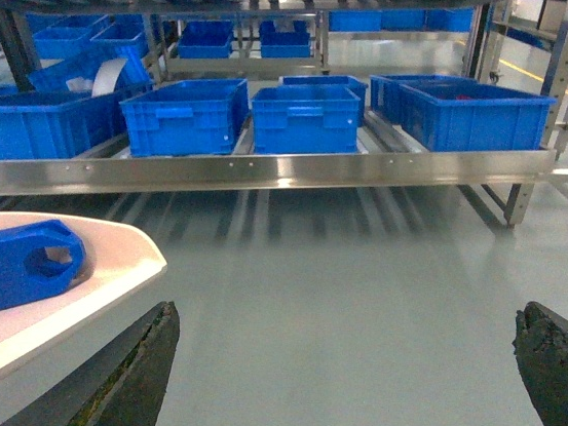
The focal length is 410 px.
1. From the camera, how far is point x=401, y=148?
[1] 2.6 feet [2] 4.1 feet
[2]
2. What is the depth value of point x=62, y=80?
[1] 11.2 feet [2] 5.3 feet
[2]
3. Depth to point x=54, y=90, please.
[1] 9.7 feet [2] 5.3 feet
[2]
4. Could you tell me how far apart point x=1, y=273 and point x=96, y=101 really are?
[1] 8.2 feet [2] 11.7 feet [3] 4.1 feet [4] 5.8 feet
[3]
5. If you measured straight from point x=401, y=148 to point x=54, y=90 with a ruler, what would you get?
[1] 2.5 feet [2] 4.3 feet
[2]
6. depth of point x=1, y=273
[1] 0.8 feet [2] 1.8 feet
[1]
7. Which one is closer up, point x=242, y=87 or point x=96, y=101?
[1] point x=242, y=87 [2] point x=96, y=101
[2]
